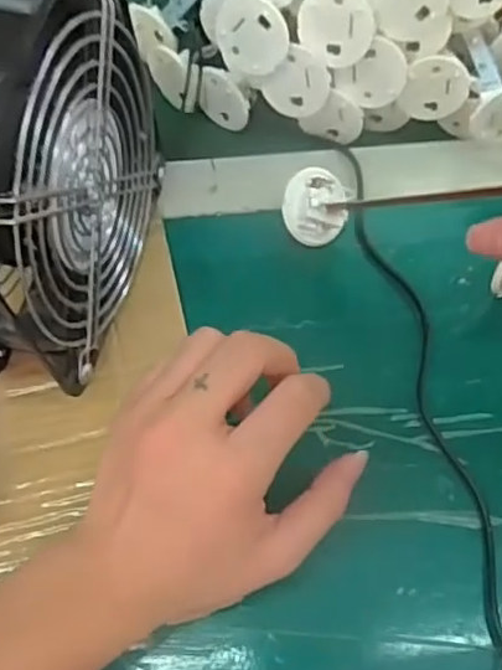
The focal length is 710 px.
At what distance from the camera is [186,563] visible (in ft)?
0.908

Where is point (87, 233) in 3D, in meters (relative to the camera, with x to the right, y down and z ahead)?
(-0.072, -0.042, 0.326)

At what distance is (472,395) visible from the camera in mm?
358

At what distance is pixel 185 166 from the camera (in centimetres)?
43.5

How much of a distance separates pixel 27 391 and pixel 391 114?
26.2 centimetres

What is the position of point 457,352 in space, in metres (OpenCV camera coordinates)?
(0.107, 0.012, 0.369)

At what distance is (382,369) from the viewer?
36.6 cm

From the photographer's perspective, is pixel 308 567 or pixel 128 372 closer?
pixel 308 567

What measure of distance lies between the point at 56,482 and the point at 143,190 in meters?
0.153

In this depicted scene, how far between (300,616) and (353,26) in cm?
29.3

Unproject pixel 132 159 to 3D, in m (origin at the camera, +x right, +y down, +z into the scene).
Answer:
(-0.057, -0.081, 0.359)

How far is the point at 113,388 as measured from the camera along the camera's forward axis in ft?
1.204

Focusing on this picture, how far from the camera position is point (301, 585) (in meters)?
0.323

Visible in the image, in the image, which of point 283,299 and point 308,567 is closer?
point 308,567

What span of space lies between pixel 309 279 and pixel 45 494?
0.584ft

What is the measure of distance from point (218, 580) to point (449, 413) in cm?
14.6

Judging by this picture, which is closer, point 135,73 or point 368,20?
point 135,73

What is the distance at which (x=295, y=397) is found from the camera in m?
0.282

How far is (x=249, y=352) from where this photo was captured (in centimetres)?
28.5

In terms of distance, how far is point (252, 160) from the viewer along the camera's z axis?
43.8 centimetres
